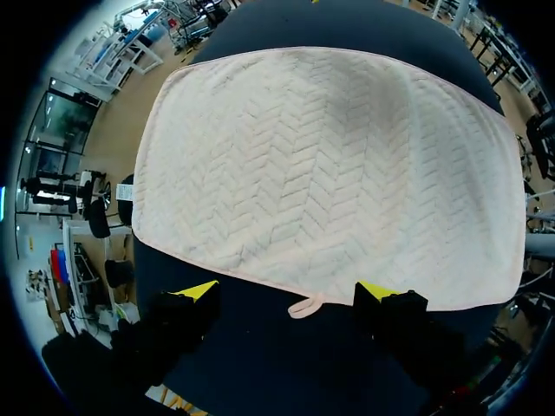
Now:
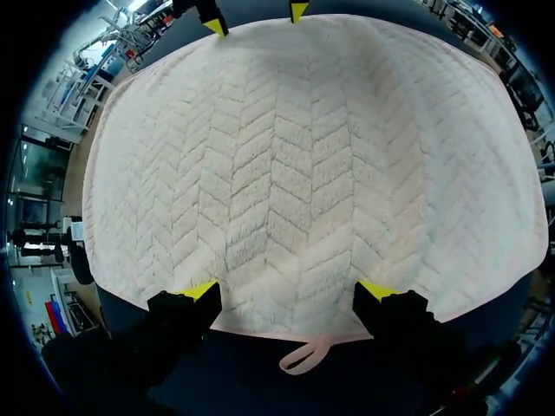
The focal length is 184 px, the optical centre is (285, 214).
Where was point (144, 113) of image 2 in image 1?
[208, 109]
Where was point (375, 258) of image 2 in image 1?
[360, 252]
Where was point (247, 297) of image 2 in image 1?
[278, 261]
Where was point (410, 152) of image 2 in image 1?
[399, 192]
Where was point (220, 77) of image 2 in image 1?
[281, 102]
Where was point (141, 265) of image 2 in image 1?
[198, 230]
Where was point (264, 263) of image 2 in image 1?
[294, 242]
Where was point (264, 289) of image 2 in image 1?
[291, 258]
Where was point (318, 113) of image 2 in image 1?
[346, 154]
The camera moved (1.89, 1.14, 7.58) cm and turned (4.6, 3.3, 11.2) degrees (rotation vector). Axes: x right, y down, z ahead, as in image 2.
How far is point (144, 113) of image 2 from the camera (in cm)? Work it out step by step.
In image 1: (208, 109)
Lens distortion: too large to triangulate
Depth: about 14.5 cm
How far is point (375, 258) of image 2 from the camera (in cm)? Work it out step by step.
In image 1: (360, 252)
Lens distortion: too large to triangulate
Depth: about 10.2 cm
